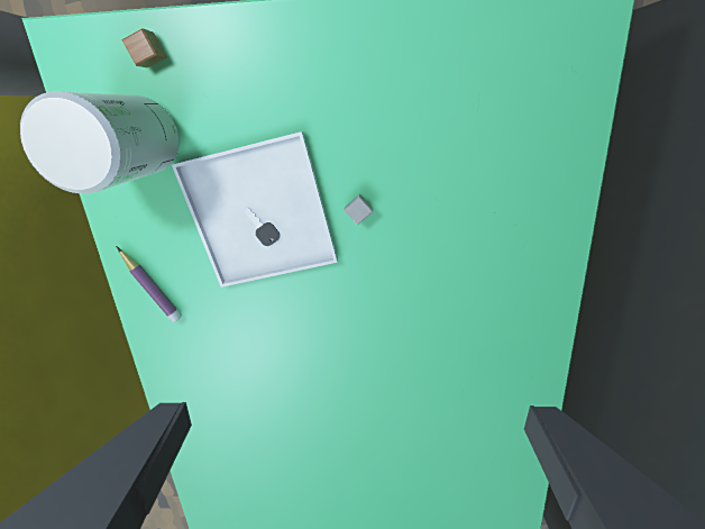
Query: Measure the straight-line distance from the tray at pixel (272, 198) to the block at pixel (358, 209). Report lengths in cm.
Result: 9.3cm
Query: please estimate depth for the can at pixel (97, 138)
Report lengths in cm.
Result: 28.7cm
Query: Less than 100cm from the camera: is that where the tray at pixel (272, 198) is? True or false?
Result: true
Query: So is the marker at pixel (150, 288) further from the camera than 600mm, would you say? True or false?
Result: false
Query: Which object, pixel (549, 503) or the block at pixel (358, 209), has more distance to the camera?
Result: pixel (549, 503)
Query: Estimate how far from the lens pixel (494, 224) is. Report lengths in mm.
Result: 416mm
